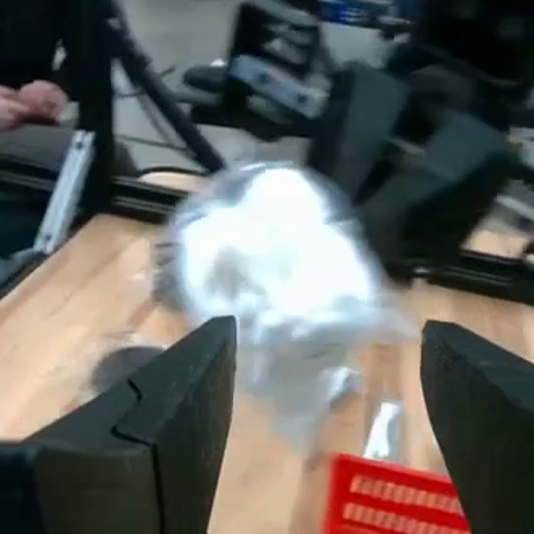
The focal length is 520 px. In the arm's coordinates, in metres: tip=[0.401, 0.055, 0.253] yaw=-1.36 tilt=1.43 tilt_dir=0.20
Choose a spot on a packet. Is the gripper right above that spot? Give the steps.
Packet: at (277, 277)
Going straight down, the gripper lands: below the picture
Gap right in the picture ≈ -0.011 m
Gap up in the picture ≈ 0.020 m
Picture right, in the arm's axes = (cos(yaw), sin(yaw)) = (cos(-1.36), sin(-1.36)) = (0.209, -0.978)
Picture up, in the arm's axes = (-sin(yaw), cos(yaw)) = (0.978, 0.209)
Move = gap right * picture right + gap up * picture up = -0.011 * (0.209, -0.978) + 0.020 * (0.978, 0.209) = (0.017, 0.015) m
Goal = tip + move = (0.401, 0.055) + (0.017, 0.015) = (0.418, 0.070) m
Distance to move = sqrt(0.017^2 + 0.015^2) = 0.023 m
Lined up (within 0.02 m)? 0.023 >= 0.02, so no
